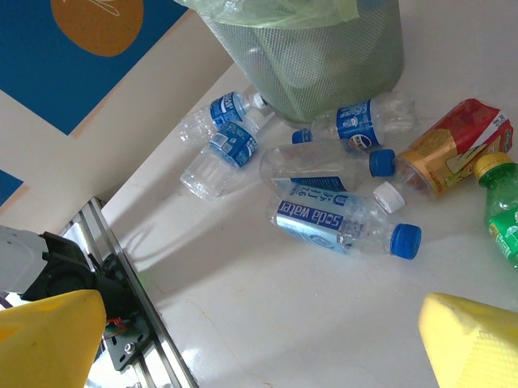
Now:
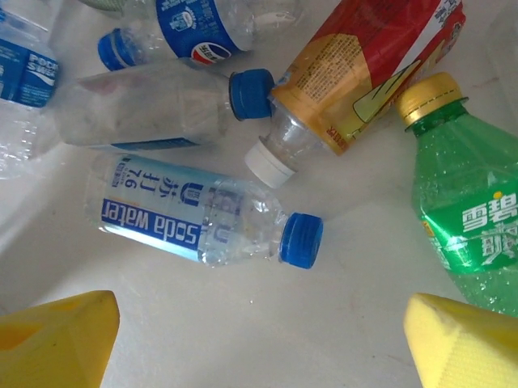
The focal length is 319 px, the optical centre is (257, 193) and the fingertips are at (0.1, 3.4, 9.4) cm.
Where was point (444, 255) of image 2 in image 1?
[505, 241]
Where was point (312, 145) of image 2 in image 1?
[419, 185]
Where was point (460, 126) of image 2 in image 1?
[513, 175]
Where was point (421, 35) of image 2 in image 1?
[485, 130]
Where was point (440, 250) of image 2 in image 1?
[502, 240]
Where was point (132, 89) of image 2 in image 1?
[313, 151]
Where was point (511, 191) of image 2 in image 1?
out of view
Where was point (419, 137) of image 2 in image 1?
[488, 186]
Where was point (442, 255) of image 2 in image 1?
[504, 243]
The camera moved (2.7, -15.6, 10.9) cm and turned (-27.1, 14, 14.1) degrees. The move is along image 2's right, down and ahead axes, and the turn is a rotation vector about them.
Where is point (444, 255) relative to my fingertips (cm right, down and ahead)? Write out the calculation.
Match in image 1: (505, 241)
Lens distortion: small
Corrected for the turn = (505, 241) rotated by (27.1, -14, -14.1) degrees = (398, 40)
Disparity in y = 40 − 255 = -215 px
Pixels from centre = 40 − 193 = -153 px
Depth = (focal length × move down − pixels from centre × move ahead) / disparity = (319 × (-15.6) − (-153) × 10.9) / (-215) = (-4976.4 − (-1667.7)) / (-215) = -3308.7 / (-215) = 15.4 cm
Right of the camera = (x − centre x) × depth / focal length = (444 − 257) × 15.4 / 319 = 9.0 cm
Down from the camera = (y − centre y) × depth / focal length = (255 − 193) × 15.4 / 319 = 3.0 cm
Offset = (right, down, depth) − fingertips = (9.0, 3.0, 15.4) − (0.1, 3.4, 9.4) = (8.9, -0.4, 6.0) cm
Would the fingertips close on that exact spot? no
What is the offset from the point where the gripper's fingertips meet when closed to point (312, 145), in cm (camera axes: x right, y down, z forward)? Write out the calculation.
Match in image 1: (419, 185)
Lens distortion: small
Corrected for the turn = (419, 185) rotated by (27.1, -14, -14.1) degrees = (320, -6)
Disparity in y = -6 − 145 = -151 px
Pixels from centre = -6 − 193 = -199 px
Depth = (focal length × move down − pixels from centre × move ahead) / disparity = (319 × (-15.6) − (-199) × 10.9) / (-151) = (-4976.4 − (-2169.1)) / (-151) = -2807.3 / (-151) = 18.6 cm
Right of the camera = (x − centre x) × depth / focal length = (312 − 257) × 18.6 / 319 = 3.2 cm
Down from the camera = (y − centre y) × depth / focal length = (145 − 193) × 18.6 / 319 = -2.8 cm
Offset = (right, down, depth) − fingertips = (3.2, -2.8, 18.6) − (0.1, 3.4, 9.4) = (3.1, -6.2, 9.2) cm
Would the fingertips close on that exact spot? no
